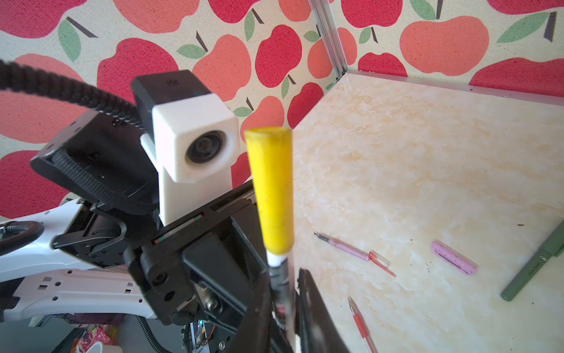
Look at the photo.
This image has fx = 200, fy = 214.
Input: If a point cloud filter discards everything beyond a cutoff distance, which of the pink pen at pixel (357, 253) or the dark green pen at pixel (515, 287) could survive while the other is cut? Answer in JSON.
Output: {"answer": "the dark green pen"}
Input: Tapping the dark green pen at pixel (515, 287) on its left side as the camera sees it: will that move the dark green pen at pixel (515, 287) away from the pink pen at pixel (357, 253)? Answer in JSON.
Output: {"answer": "yes"}
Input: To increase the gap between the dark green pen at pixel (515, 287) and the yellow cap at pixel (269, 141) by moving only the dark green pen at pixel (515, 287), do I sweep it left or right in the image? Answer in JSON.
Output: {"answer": "right"}
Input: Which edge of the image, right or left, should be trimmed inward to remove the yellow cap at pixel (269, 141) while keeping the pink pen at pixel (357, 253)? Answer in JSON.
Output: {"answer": "left"}
